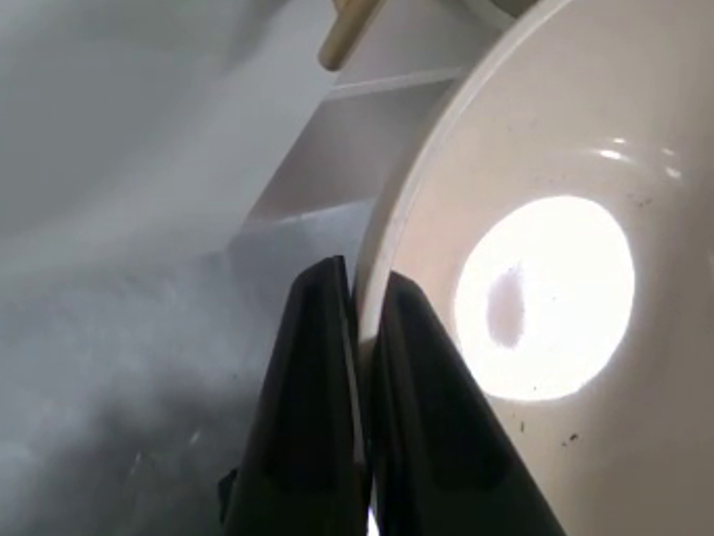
[request] The bowl at (685, 292) — depth (mm)?
[reply] Around 179 mm.
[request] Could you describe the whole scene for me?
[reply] Two dark gripper fingers reach up from the bottom edge, one on each side of the rim of a large, pale, rounded object. Its glossy inside has a bright patch of reflected light and a few small dark specks. To the left are smooth grey and whitish surfaces, with the end of a tan rod-like thing at the top.
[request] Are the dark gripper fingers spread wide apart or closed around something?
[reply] Closed around a rim
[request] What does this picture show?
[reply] A close-up view of a gripper's dark fingers at the rim of a large, pale, shiny bowl-like object.
[request] The spot at pixel (24, 497) further away than the spot at pixel (576, 231)?
[reply] Yes.
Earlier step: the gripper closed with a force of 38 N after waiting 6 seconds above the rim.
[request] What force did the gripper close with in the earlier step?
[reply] 38 N
[request] I need to know if the spot at pixel (668, 225) is closer than 70 mm to the camera.
[reply] No.
[request] what is distance of the spot at pixel (694, 97) to the camera
Answer in mm.
[reply] Approximately 163 mm.
